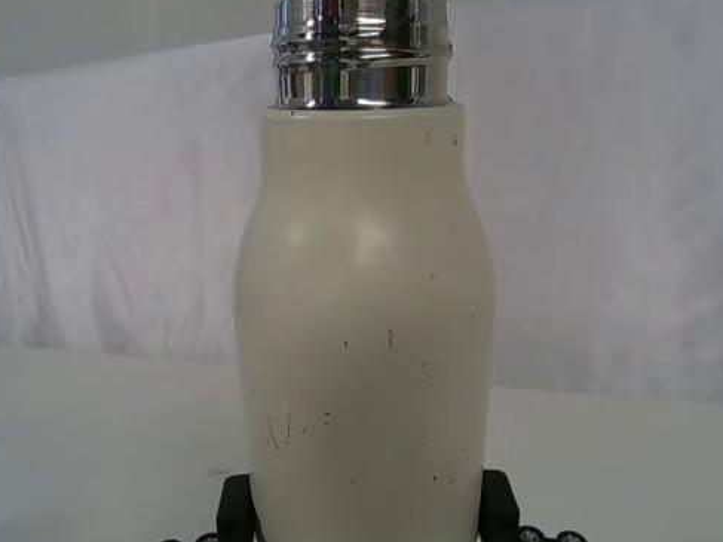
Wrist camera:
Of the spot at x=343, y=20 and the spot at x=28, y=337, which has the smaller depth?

It's the spot at x=343, y=20.

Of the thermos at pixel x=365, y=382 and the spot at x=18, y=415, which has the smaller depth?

It's the thermos at pixel x=365, y=382.

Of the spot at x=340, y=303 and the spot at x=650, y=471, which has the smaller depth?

It's the spot at x=340, y=303.

